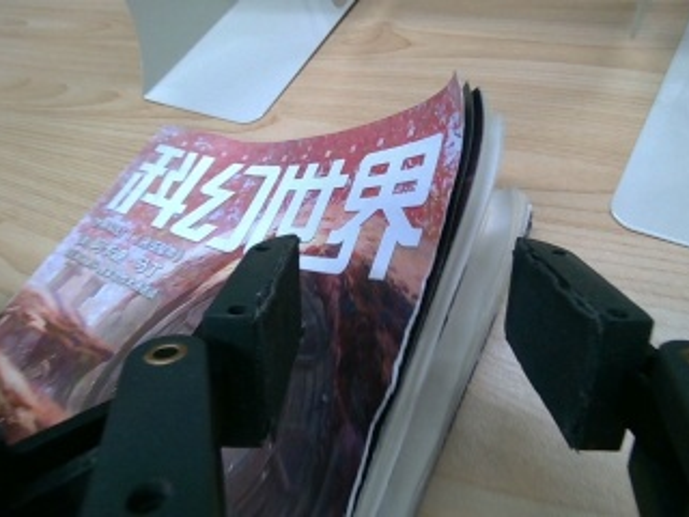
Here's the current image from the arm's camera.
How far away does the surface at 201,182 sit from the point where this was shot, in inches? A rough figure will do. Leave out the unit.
8
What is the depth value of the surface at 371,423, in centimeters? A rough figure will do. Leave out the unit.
12
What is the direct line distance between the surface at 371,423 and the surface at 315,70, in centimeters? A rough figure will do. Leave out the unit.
19
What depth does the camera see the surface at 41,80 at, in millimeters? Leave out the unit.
317
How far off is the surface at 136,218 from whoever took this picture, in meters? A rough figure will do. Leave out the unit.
0.21
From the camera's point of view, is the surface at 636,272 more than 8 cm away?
yes
